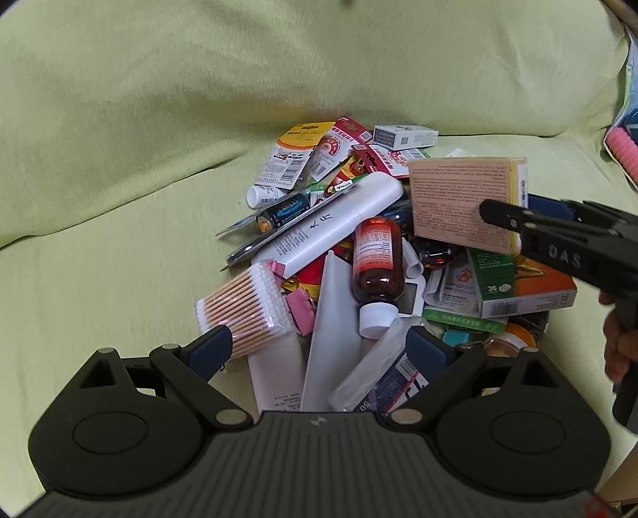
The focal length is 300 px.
> Quick one: how much further out is the point at (88, 240) than the brown bottle at (377, 267)?
3.6 in
> What's the depth to the long white tube at (331, 227)?
10.2 in
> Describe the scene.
A mixed pile of small boxes, tubes, packets, bottles and a pack of cotton swabs lies on a seat covered in light green fabric. Black gripper jaws are at the bottom of the view, and another black gripper device reaches in from the right, with part of a hand visible beside it.
> If you measured straight from the long white tube at (331, 227) to the brown bottle at (377, 267) with a ruler, what would you get?
2.4 in
> Could you figure out which of the point at (426, 207) and the green-covered sofa at (120, 199) is farther away?
The green-covered sofa at (120, 199)
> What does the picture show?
A jumbled heap of toiletry and medicine-like items on a pale green sofa, with black grippers at the bottom and right.
